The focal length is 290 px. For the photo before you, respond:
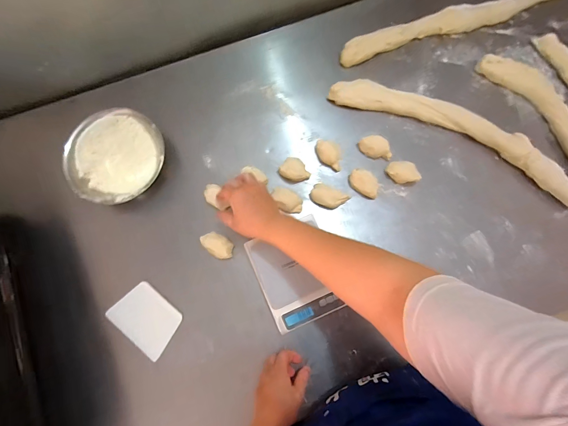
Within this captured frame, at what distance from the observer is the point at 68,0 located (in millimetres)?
575

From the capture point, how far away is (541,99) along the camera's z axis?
2.037 feet

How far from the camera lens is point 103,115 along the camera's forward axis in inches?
22.36

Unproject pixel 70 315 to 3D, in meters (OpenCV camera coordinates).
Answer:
(-0.456, 0.219, 0.614)

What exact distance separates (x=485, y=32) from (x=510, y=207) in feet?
1.367

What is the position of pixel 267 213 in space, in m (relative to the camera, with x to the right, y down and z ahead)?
(-0.026, 0.000, 0.468)

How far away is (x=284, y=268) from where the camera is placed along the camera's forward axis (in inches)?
21.05

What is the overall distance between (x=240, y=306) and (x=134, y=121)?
432mm

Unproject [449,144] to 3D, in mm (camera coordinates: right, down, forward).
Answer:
(348, -144, 605)

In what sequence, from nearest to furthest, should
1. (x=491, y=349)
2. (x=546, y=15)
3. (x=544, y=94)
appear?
(x=491, y=349) < (x=544, y=94) < (x=546, y=15)

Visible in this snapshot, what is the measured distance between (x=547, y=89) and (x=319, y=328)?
69.9 centimetres

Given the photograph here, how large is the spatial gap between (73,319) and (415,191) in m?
0.773

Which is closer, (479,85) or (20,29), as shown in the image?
(20,29)

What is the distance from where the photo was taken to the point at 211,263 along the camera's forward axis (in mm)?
587

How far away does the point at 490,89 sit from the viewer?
2.093ft

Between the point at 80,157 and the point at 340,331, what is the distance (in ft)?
2.004

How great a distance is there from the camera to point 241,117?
63.3 cm

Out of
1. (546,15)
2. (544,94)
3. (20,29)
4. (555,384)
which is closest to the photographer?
(555,384)

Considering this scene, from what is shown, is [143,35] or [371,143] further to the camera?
[143,35]

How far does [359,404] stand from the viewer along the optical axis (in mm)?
407

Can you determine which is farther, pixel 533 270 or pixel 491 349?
pixel 533 270

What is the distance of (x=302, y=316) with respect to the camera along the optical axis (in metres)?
0.542

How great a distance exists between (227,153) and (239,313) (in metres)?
0.327
